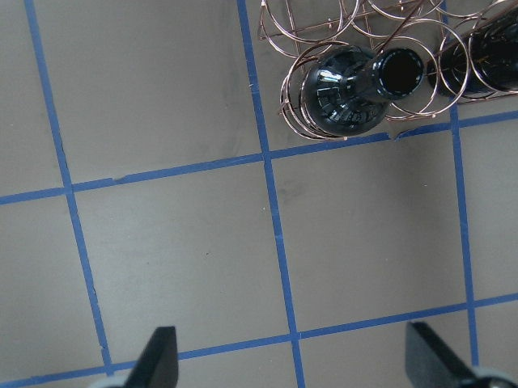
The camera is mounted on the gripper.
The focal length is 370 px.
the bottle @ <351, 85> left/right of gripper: Right.
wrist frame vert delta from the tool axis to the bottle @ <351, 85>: 4.9 inches up.
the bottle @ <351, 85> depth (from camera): 10.4 inches.
